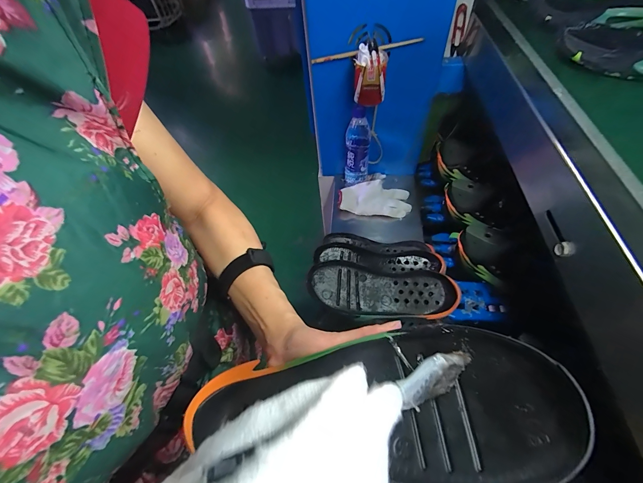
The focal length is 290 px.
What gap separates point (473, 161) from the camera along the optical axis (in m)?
0.75

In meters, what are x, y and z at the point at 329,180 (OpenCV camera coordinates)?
(0.026, -0.191, 0.904)

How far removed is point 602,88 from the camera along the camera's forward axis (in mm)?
433

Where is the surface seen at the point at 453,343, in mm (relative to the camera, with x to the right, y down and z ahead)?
(96, 74, 209)

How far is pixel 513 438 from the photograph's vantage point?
162 millimetres

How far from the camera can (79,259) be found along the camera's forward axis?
15.6cm

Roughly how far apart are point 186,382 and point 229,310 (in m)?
0.10

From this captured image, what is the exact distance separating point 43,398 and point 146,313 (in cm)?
6.3

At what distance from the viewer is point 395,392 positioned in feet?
0.54

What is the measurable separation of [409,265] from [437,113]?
400 millimetres

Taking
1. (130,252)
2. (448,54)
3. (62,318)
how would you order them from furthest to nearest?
(448,54)
(130,252)
(62,318)

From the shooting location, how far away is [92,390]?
6.58 inches

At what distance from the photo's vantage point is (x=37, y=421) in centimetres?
14.5

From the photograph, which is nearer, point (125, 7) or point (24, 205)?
point (24, 205)

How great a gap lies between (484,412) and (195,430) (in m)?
0.21

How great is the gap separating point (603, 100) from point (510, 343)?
1.709 ft

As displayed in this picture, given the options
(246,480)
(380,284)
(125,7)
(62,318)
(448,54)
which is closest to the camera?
(246,480)

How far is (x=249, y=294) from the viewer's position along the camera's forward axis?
0.32 metres

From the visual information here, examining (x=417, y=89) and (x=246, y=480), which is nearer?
(x=246, y=480)

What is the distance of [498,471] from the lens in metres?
0.16

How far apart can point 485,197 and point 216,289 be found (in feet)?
2.03

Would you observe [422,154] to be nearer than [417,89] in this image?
No

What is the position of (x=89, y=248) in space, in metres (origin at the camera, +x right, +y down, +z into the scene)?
(-0.130, 0.004, 0.162)
